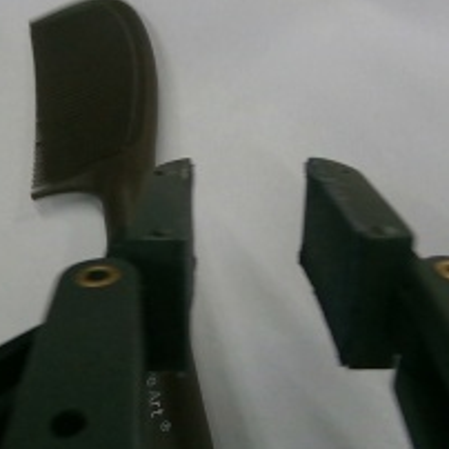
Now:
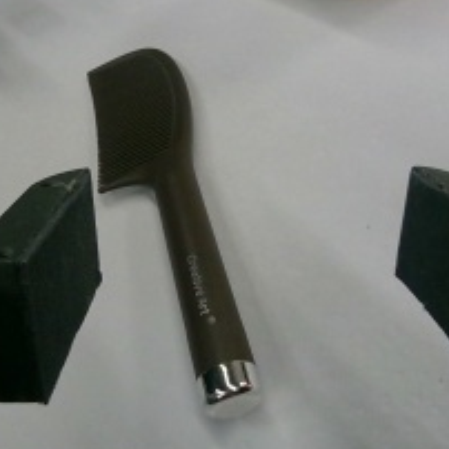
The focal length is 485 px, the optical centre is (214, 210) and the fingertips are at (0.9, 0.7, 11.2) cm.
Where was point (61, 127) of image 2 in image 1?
out of view
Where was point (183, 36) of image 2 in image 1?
out of view
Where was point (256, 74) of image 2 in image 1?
[243, 45]
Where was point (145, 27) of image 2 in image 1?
out of view
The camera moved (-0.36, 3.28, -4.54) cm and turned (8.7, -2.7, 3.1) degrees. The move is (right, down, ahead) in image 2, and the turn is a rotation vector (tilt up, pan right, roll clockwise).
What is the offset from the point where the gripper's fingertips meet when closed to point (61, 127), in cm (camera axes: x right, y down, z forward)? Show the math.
Match in image 1: out of view, so can't triangulate
Depth: about 26.6 cm
Right of the camera = (x - centre x) * depth / focal length = (61 - 214) * 26.6 / 485 = -8.4 cm
Down from the camera = (y - centre y) * depth / focal length = (127 - 210) * 26.6 / 485 = -4.6 cm
From the fingertips = (right, down, depth) - fingertips = (-8.4, -4.6, 26.6) - (0.9, 0.7, 11.2) = (-9.3, -5.3, 15.4) cm
Would closing now pinch that exact spot? no
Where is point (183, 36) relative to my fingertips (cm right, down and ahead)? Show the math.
Match in image 1: out of view, so can't triangulate
Depth: about 28.8 cm
Right of the camera = (x - centre x) * depth / focal length = (183 - 214) * 28.8 / 485 = -1.8 cm
Down from the camera = (y - centre y) * depth / focal length = (36 - 210) * 28.8 / 485 = -10.3 cm
From the fingertips = (right, down, depth) - fingertips = (-1.8, -10.3, 28.8) - (0.9, 0.7, 11.2) = (-2.7, -11.0, 17.6) cm
Would closing now pinch that exact spot? no
